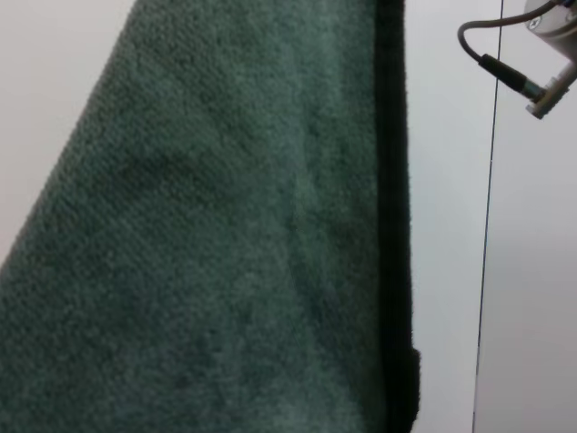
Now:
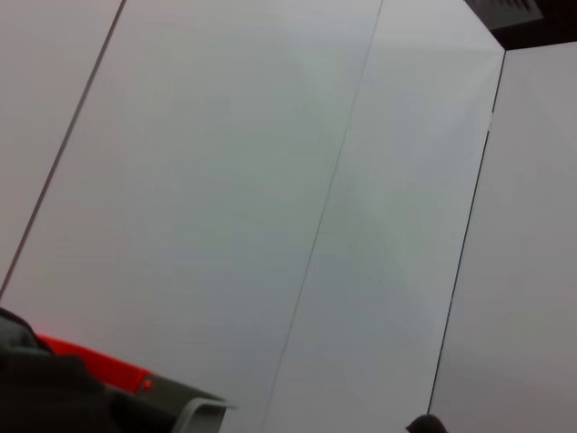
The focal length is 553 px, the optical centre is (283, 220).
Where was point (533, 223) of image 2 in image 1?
out of view
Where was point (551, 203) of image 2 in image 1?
out of view
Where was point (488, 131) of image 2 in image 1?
out of view
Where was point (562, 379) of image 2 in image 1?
out of view
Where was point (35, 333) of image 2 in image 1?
out of view
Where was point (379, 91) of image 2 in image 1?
out of view
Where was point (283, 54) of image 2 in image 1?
out of view
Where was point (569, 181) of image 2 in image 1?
out of view
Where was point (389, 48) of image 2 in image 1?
out of view
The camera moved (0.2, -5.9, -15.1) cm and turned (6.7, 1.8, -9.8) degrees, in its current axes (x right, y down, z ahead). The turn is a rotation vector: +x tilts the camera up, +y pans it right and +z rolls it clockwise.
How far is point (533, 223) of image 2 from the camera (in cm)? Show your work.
In image 1: out of view, so can't triangulate
Estimated depth ~ 102.1 cm
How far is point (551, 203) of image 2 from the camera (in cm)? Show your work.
In image 1: out of view, so can't triangulate
Estimated depth ~ 101.4 cm
